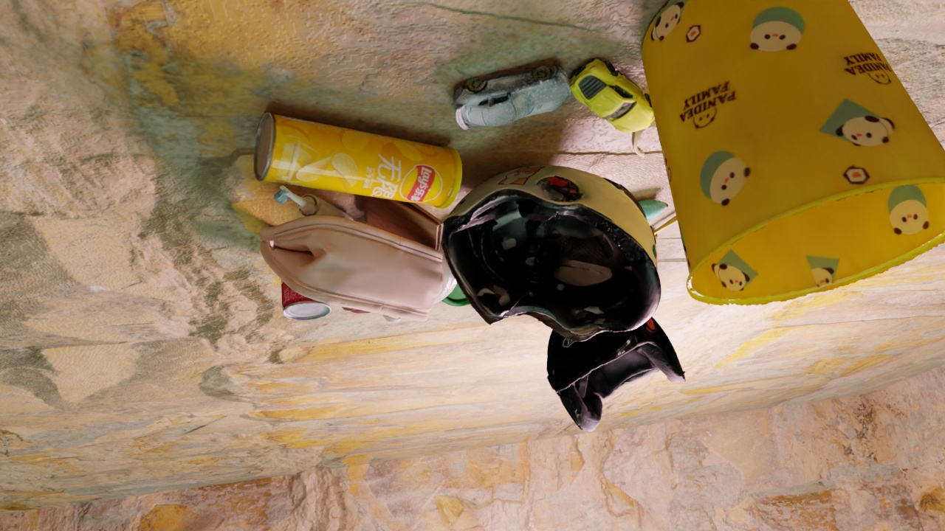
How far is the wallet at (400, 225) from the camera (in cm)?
83.9
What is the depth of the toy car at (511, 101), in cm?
69.0
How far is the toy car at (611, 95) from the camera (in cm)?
70.6
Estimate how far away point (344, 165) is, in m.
0.689
